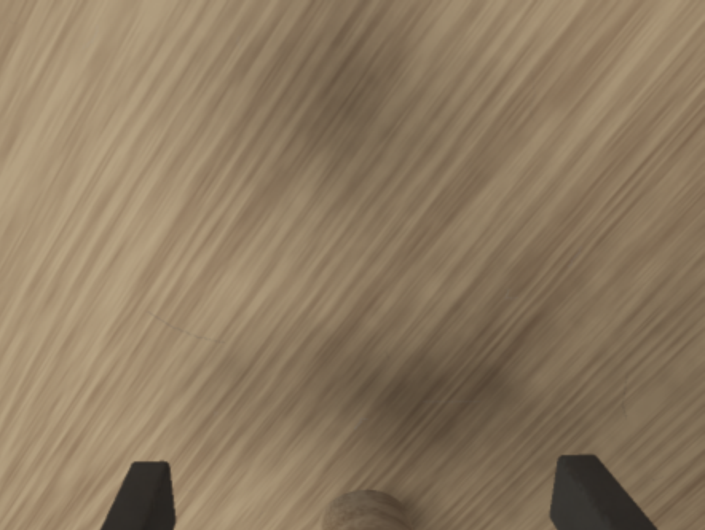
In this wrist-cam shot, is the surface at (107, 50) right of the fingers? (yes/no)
no
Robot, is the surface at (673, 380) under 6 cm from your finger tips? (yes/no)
no
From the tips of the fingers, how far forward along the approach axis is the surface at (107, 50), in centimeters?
In the pointing direction, the distance still to close between the jaws and the surface at (107, 50) is 5.9 cm.
